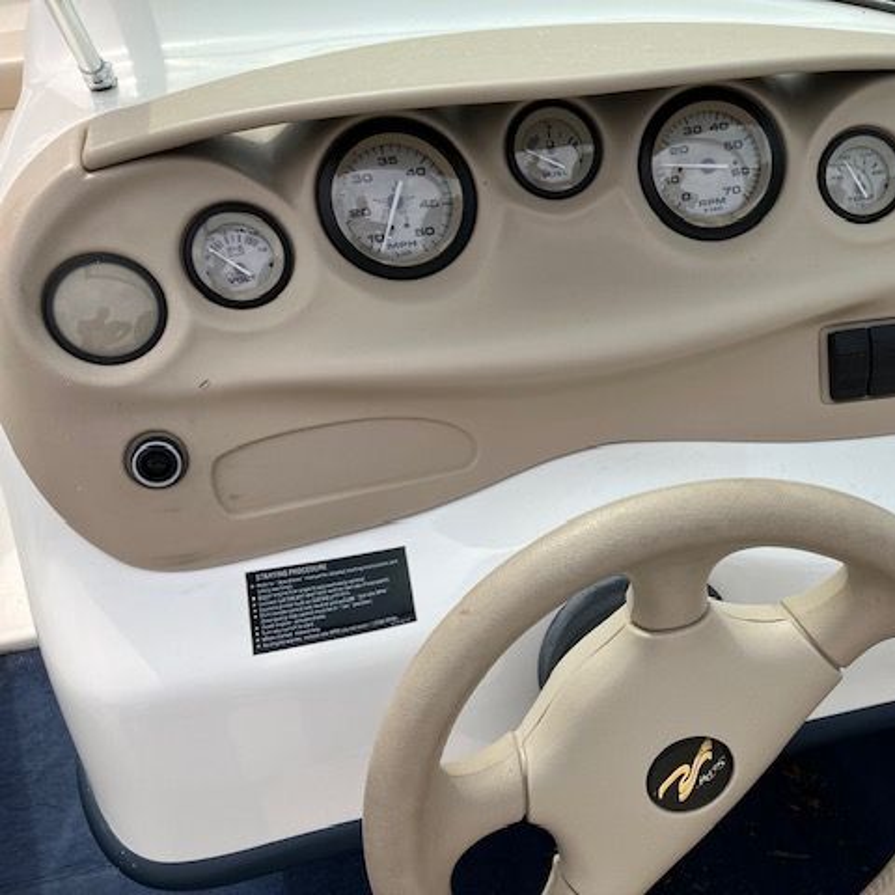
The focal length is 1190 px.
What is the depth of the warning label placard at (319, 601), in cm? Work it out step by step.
Edge pixels: (248, 614), (412, 587)
Real size ≈ 14.1 cm
Size in pixels = √((412 − 248)² + (614 − 587)²) = 166 px
Distance = focal length × real size / size in pixels = 1190 × 14.1 / 166 = 101.1 cm
